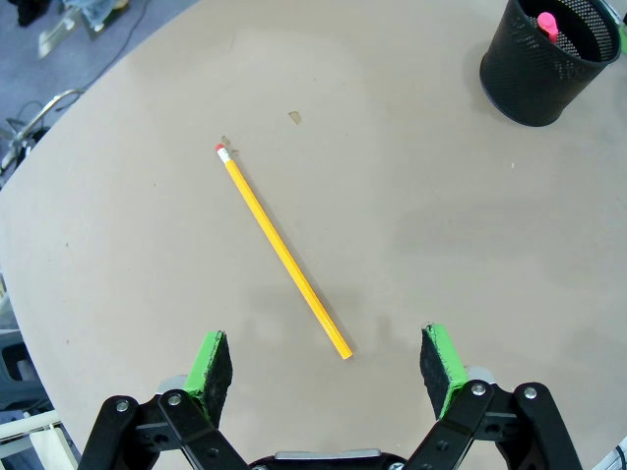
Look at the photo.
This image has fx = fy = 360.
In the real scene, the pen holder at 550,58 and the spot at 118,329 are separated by 37.3 cm, point to point.
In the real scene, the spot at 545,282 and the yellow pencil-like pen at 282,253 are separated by 19.5 cm, point to point.
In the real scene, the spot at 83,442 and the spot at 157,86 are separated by 36.4 cm, point to point.
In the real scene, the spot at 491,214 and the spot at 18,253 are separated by 46.6 cm, point to point.
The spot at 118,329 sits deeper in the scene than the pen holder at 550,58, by 11.6 cm.
